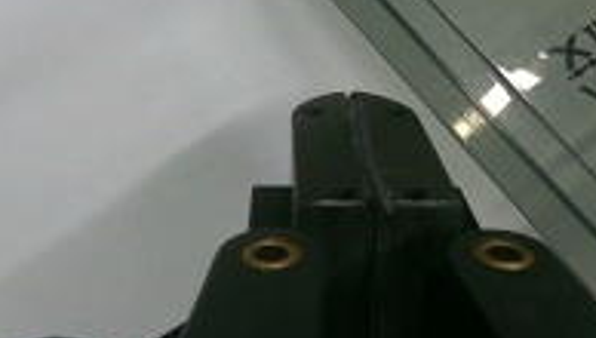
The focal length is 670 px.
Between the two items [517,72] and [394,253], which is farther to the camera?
[517,72]

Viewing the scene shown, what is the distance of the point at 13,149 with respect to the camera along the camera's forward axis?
112 millimetres

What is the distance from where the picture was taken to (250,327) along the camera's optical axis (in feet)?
0.218

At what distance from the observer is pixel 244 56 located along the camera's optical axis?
124mm

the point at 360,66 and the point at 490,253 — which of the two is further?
the point at 360,66

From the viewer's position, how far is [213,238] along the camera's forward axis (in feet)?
0.372

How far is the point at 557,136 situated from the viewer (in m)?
0.121

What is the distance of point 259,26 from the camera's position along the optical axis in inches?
4.97

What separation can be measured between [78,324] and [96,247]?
13 mm

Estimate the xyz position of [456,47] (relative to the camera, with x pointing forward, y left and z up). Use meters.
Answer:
(0.132, -0.031, 0.024)

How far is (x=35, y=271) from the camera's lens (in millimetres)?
107

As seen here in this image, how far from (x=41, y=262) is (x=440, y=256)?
0.064m

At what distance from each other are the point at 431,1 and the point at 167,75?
0.054 metres

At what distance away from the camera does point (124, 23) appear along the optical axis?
12.2 centimetres

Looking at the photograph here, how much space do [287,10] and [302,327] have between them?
0.252 ft

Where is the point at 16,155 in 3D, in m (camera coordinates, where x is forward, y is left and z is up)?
(0.112, 0.047, 0.002)

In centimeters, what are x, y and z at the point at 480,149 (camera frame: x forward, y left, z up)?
(11.9, -3.2, 0.4)

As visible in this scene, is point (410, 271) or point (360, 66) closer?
point (410, 271)

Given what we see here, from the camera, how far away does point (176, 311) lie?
0.358ft

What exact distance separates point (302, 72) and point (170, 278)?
4.5 cm
